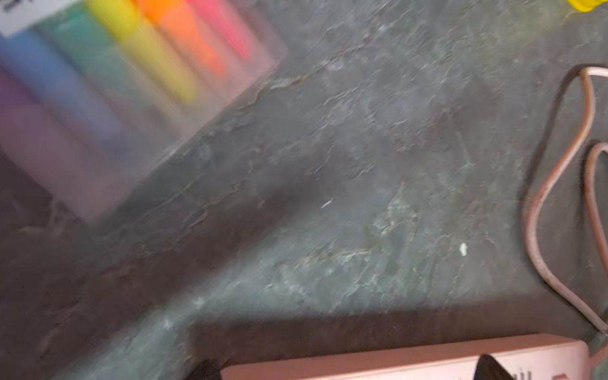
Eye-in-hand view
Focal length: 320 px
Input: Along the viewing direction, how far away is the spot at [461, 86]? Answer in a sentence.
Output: The depth of the spot at [461, 86] is 20.7 cm.
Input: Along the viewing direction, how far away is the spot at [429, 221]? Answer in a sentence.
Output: The depth of the spot at [429, 221] is 18.4 cm.
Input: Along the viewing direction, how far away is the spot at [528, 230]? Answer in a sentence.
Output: The depth of the spot at [528, 230] is 21.0 cm.
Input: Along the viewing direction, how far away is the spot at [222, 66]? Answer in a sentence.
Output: The depth of the spot at [222, 66] is 13.6 cm.
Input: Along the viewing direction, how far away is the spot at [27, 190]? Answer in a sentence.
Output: The depth of the spot at [27, 190] is 12.0 cm.
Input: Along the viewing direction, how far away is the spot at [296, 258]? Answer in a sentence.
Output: The depth of the spot at [296, 258] is 15.2 cm.
